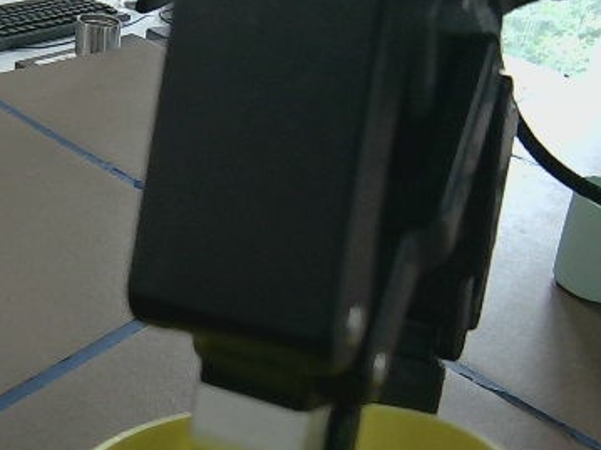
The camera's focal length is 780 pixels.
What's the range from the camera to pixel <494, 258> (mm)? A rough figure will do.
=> Roughly 680 mm
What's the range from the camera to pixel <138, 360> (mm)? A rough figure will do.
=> Roughly 477 mm
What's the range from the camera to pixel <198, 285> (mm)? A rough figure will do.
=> Roughly 111 mm
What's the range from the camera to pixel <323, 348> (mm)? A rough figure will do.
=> Roughly 106 mm
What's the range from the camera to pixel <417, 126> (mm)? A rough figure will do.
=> Roughly 134 mm
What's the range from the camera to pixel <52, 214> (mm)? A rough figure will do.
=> Roughly 600 mm
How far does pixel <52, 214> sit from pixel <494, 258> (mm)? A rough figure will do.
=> Roughly 369 mm
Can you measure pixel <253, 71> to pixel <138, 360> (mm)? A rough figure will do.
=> Roughly 396 mm
